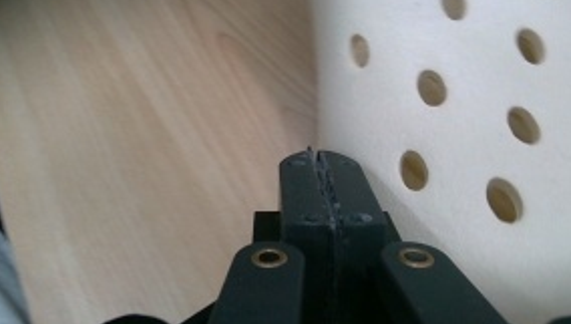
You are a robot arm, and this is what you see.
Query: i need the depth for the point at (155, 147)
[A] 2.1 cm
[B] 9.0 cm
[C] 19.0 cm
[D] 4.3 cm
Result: [C]
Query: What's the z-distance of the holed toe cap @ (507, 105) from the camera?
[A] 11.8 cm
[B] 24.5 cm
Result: [A]
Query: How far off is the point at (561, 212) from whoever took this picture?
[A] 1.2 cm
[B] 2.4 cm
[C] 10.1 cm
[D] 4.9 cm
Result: [C]
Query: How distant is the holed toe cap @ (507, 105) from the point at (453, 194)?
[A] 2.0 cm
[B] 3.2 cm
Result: [B]
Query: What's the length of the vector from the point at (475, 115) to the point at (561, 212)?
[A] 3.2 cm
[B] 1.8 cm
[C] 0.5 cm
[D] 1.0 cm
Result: [A]
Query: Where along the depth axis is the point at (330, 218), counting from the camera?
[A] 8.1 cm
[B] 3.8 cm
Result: [A]
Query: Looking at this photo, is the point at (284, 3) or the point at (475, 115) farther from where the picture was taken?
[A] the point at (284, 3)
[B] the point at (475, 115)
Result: [A]
